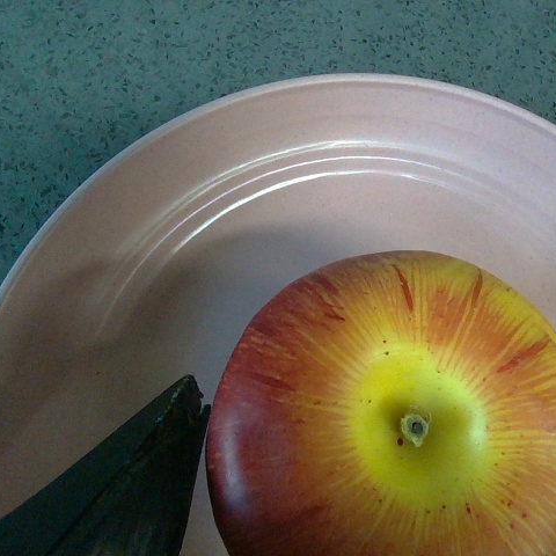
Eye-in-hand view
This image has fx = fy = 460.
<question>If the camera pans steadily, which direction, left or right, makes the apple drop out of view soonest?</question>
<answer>Left.</answer>
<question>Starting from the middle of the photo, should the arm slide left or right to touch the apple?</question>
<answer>Right.</answer>
